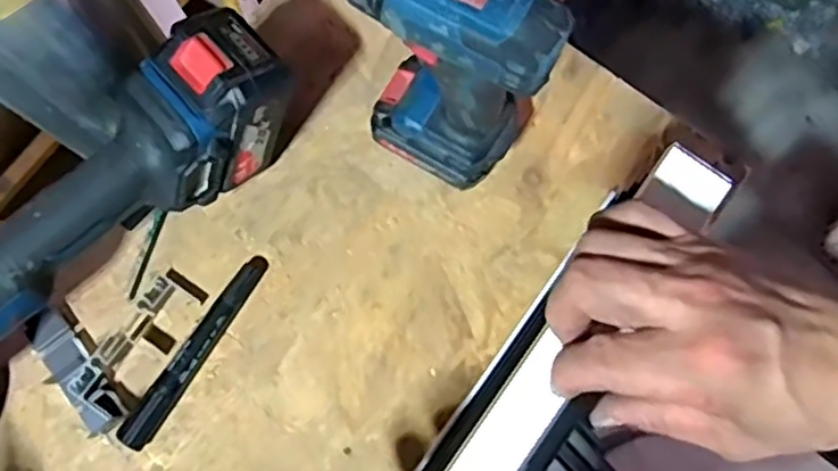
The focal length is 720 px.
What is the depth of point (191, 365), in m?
0.48
